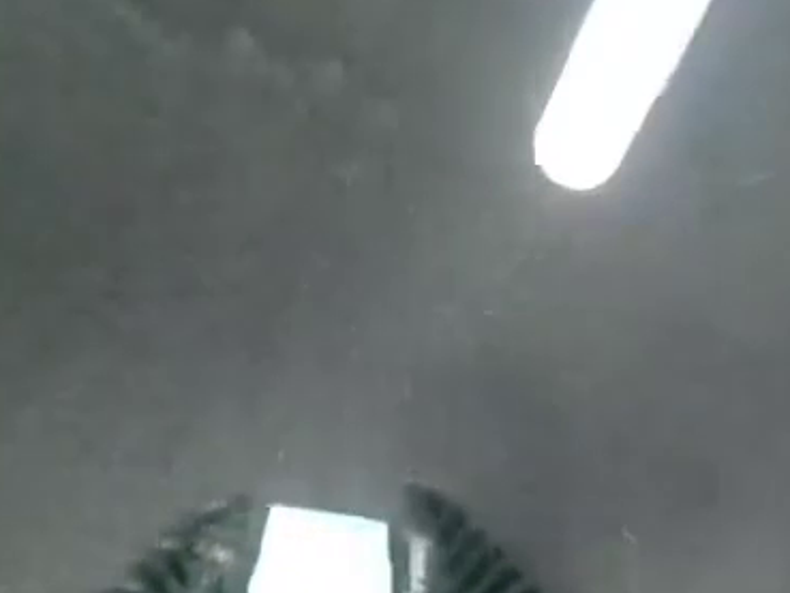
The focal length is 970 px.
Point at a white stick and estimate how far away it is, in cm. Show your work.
Pixel: (643, 31)
Edges: (593, 0), (686, 49)
Apparent span = sqrt((686 - 593)^2 + (49 - 0)^2) = 105 px
Physical span ≈ 1.5 cm
Depth = focal length * physical span / apparent span = 970 * 1.5 / 105 = 13.9 cm
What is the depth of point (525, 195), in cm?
14.7
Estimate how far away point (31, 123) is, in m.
0.14
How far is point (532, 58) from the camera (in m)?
0.14
